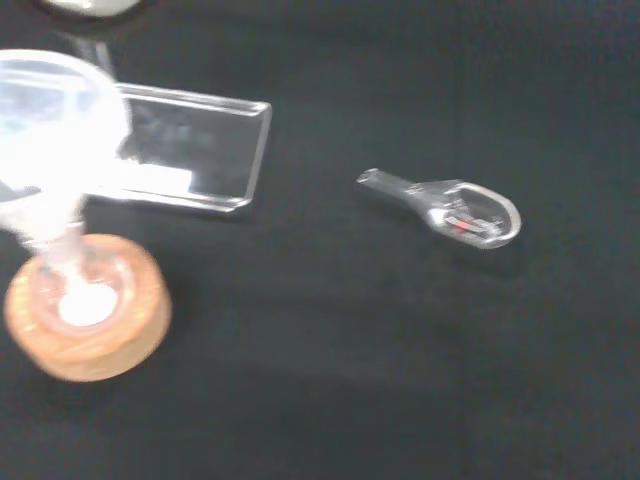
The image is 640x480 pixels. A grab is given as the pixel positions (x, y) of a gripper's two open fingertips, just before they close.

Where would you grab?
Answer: [[419, 243], [441, 169]]

